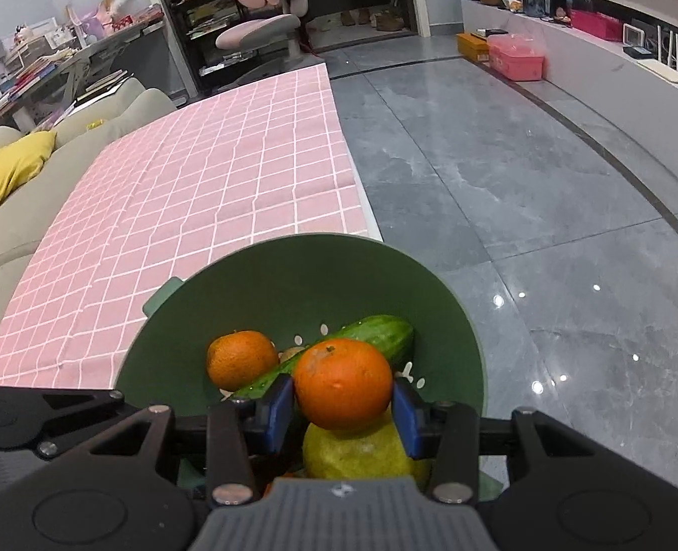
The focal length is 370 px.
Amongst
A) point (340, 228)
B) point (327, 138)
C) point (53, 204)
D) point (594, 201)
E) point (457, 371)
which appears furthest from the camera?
point (594, 201)

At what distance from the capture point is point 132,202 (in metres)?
0.513

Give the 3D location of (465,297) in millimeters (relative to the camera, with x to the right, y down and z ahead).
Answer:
(271, 45, 772)

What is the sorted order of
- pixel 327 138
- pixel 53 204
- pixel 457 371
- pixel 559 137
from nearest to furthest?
pixel 457 371 → pixel 327 138 → pixel 53 204 → pixel 559 137

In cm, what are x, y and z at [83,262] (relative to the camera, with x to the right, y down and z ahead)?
(-36.0, -2.3, 43.9)

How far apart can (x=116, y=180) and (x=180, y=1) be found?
2119 millimetres

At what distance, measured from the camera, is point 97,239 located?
46.7 centimetres

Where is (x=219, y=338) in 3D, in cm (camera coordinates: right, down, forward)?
(-7.7, 4.0, 22.9)

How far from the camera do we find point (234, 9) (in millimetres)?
2148

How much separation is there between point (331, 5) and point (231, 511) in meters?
4.146

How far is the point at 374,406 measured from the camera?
0.125 metres

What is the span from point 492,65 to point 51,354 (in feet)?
7.005

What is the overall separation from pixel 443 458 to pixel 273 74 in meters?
2.386

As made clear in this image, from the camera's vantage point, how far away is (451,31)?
7.686 ft

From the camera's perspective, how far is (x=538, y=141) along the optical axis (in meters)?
1.120

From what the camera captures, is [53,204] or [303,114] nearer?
[303,114]

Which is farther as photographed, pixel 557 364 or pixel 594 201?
pixel 594 201

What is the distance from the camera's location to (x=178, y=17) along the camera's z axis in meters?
2.003

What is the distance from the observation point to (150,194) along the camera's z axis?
1.691 ft

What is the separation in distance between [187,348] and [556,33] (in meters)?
1.904

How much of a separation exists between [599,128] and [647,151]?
0.220 m

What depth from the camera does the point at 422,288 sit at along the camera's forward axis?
0.195 meters

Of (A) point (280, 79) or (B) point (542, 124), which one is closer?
(A) point (280, 79)
